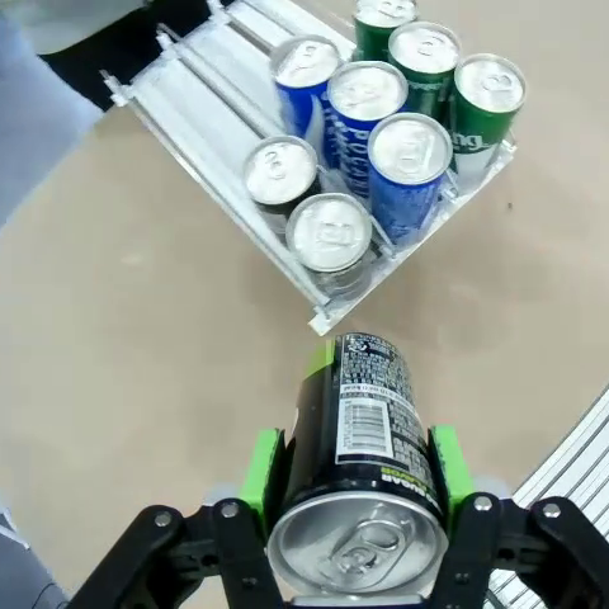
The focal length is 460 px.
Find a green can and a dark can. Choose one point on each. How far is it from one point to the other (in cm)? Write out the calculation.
Green can: pixel (425, 50), depth ≈ 28.7 cm
Dark can: pixel (282, 178), depth ≈ 29.3 cm
Offset across the image ≈ 13.8 cm
Depth offset = 29.3 - 28.7 = 0.6 cm
Distance = √(offset across the image² + depth offset²) = √(13.8² + 0.6²) = 13.8 cm
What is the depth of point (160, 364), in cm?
40.1
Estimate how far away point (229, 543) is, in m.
0.090
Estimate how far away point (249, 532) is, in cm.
9.4
